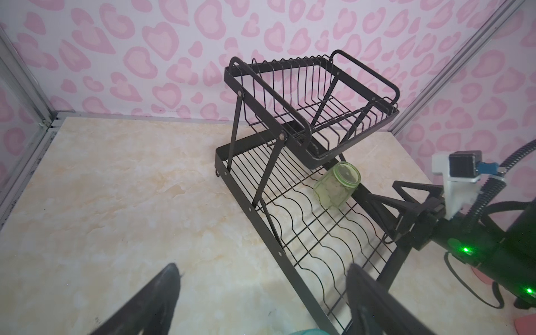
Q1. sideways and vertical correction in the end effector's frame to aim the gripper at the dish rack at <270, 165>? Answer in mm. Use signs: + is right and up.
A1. 14, -37

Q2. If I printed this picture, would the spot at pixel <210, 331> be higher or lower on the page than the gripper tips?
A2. lower

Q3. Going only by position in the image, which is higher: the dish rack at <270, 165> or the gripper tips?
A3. the dish rack at <270, 165>

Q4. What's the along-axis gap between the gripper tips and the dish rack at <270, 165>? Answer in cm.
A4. 18.9

